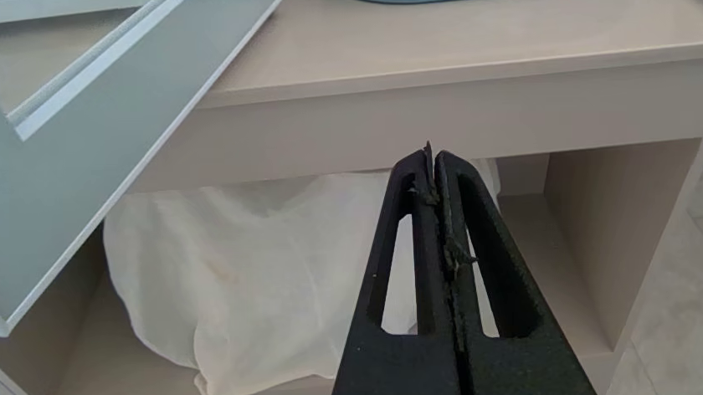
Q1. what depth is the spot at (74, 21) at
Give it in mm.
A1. approximately 543mm

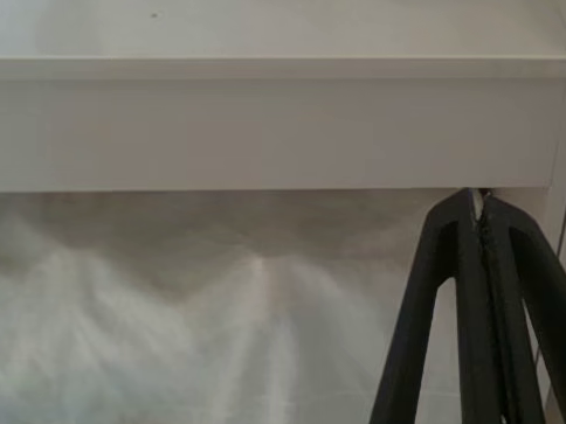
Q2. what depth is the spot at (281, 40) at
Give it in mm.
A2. approximately 478mm

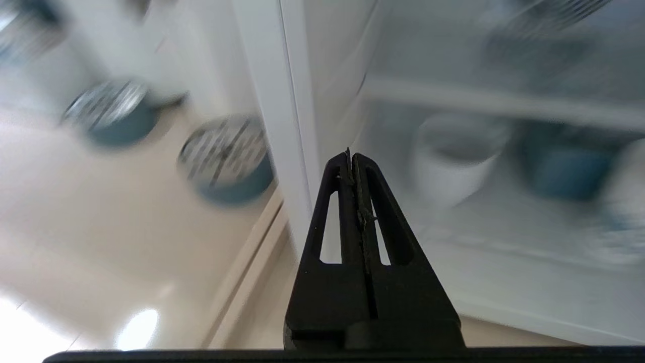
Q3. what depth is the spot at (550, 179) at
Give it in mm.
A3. approximately 305mm

